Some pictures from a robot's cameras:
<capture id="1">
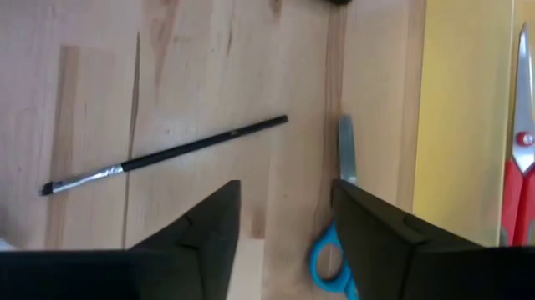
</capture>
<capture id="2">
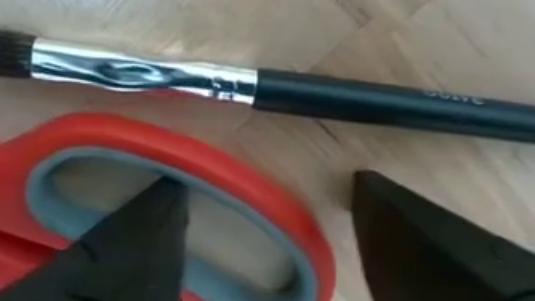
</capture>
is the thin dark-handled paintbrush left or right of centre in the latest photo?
right
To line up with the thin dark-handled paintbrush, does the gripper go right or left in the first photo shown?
left
